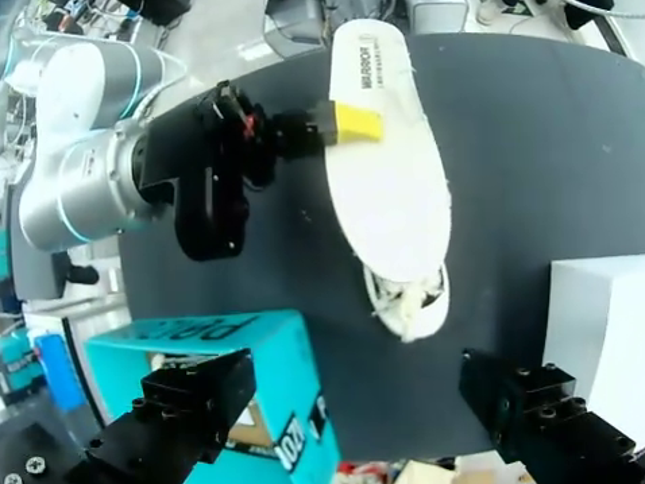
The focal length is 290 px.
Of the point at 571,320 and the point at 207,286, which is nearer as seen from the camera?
the point at 571,320

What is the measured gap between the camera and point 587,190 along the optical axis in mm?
275

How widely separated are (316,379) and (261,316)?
0.124m

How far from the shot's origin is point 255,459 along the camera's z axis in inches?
15.48

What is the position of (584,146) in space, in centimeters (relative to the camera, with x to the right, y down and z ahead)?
(38.2, -15.3, 27.1)

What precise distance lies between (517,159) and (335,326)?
34.5 centimetres

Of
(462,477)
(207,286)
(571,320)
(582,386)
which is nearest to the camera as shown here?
(582,386)

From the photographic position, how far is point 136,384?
44.7cm

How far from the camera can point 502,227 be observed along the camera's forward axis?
319 mm

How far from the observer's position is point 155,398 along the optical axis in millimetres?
65

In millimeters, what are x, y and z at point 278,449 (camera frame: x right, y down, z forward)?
(-54, 220, 245)

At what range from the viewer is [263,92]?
0.405m

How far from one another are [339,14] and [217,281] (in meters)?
1.026

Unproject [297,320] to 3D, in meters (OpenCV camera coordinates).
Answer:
(-0.035, 0.106, 0.378)

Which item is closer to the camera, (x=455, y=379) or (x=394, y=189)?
(x=394, y=189)

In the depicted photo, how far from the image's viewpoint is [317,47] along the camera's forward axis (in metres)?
1.012

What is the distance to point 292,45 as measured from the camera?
3.183 ft

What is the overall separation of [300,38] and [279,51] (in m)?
0.113

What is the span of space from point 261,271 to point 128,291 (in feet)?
1.161

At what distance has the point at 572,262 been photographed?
0.889 ft

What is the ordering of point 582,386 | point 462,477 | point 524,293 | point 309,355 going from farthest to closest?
1. point 462,477
2. point 309,355
3. point 524,293
4. point 582,386

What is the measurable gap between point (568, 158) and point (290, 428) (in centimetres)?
51.7

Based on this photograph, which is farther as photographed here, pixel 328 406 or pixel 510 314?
pixel 328 406
